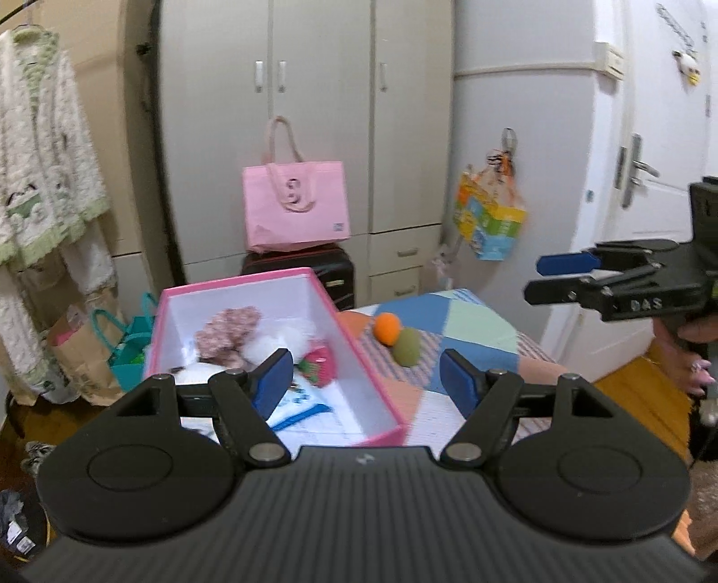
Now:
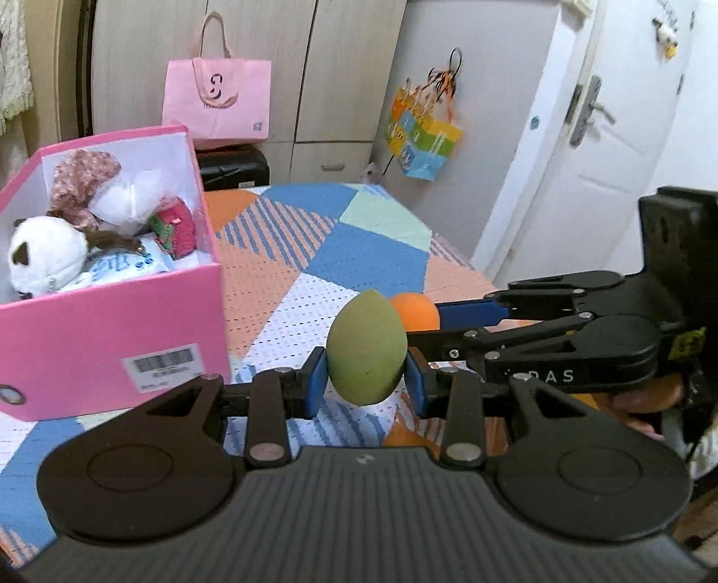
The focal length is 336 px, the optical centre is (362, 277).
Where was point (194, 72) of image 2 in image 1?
[271, 179]
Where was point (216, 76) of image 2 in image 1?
[293, 181]
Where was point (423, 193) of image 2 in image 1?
[495, 271]
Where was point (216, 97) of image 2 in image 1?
[296, 202]
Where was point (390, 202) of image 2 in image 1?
[479, 307]
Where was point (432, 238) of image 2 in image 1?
[518, 339]
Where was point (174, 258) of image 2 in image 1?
[319, 388]
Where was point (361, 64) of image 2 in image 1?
[421, 152]
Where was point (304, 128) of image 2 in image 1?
[377, 220]
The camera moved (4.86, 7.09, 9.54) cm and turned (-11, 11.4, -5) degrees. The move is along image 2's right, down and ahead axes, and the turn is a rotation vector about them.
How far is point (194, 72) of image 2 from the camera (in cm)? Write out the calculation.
In image 1: (271, 179)
Lens distortion: too large to triangulate
Depth by eye ≈ 72.6 cm
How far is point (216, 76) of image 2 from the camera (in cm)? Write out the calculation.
In image 1: (293, 181)
Lens distortion: too large to triangulate
Depth by eye ≈ 75.9 cm
